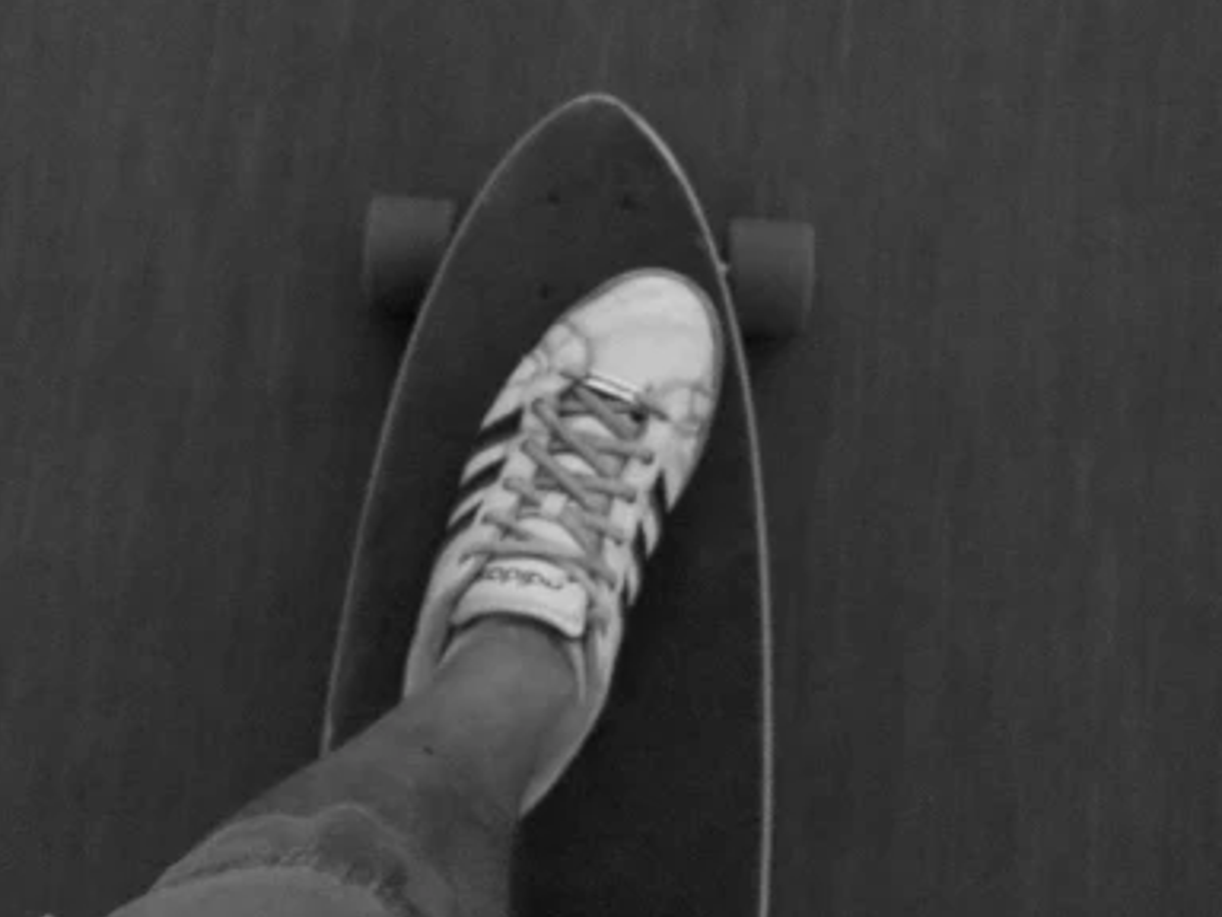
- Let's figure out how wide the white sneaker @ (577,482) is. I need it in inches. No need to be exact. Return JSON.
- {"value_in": 4}
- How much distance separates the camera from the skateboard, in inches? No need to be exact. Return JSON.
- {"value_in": 40}
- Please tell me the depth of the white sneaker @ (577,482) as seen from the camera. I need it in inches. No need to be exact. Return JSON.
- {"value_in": 39}
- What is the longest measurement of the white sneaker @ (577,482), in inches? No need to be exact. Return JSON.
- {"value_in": 11}
